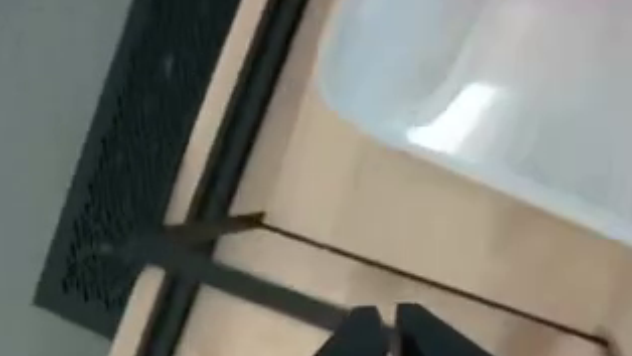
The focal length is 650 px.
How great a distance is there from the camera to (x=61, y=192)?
57.64 inches

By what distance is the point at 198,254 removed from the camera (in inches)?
16.99

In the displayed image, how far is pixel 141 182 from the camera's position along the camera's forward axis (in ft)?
2.522

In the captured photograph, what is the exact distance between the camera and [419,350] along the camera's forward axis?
85 mm

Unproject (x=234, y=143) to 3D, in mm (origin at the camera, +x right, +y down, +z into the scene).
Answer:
(-54, -22, 434)

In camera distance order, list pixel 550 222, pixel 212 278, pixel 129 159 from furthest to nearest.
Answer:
pixel 129 159, pixel 212 278, pixel 550 222

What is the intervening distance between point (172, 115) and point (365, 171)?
40.7 cm

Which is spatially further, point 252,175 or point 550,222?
point 252,175

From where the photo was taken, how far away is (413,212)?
40.8 cm

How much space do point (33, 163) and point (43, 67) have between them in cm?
22.4

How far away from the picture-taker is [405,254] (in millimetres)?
407

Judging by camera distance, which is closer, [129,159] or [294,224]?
[294,224]

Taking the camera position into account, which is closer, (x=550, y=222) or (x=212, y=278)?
(x=550, y=222)

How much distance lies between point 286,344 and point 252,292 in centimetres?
4.1

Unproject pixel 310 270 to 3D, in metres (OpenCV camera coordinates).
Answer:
(-0.003, 0.061, 0.423)

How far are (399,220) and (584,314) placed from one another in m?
0.123

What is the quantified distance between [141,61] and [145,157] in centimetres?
11.6

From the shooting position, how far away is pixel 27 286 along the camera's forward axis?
1.466 m

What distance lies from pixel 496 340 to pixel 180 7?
0.561m

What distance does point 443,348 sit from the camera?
0.276ft

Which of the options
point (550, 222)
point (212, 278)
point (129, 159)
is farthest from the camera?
point (129, 159)

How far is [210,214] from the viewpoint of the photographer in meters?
0.432

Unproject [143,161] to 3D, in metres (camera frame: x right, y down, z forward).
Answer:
(-0.202, -0.018, 0.771)
